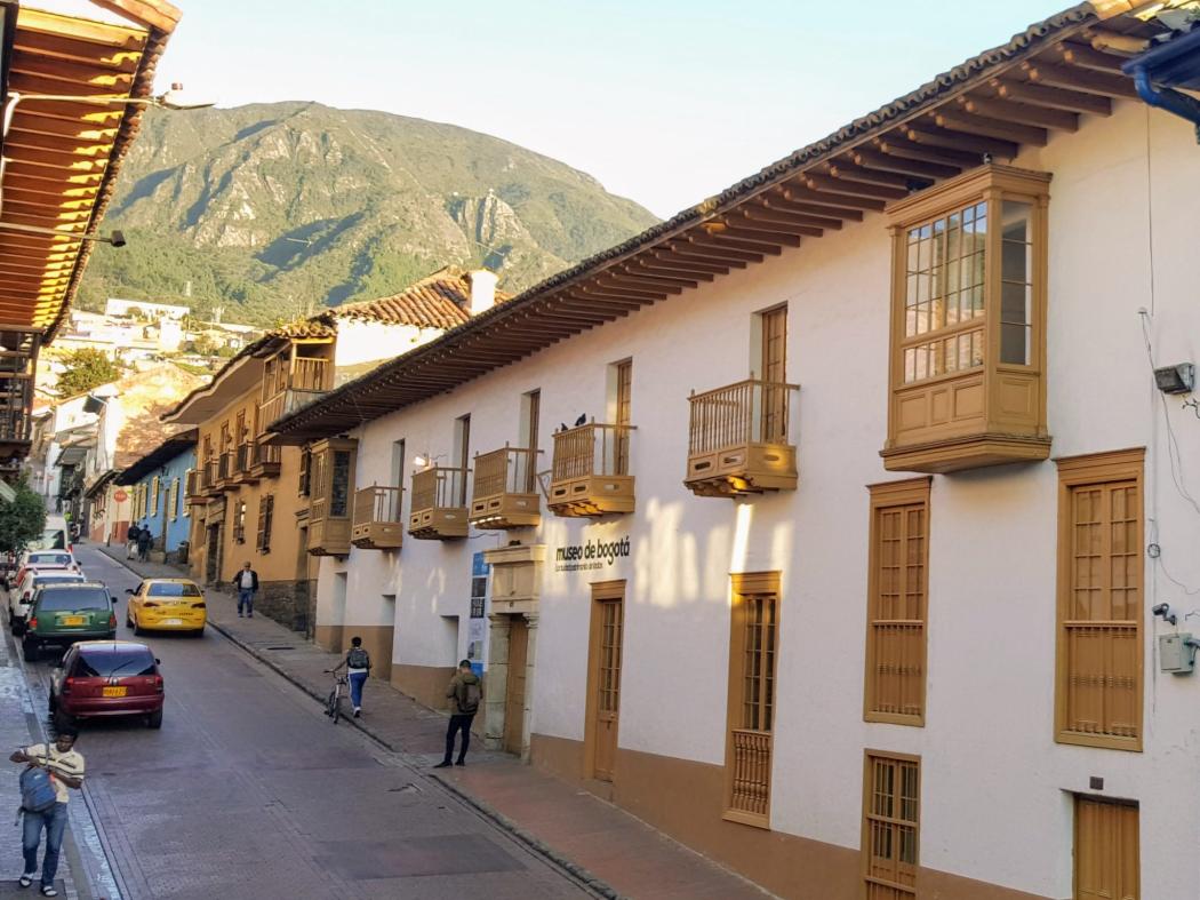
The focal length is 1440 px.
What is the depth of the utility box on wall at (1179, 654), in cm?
1075.0
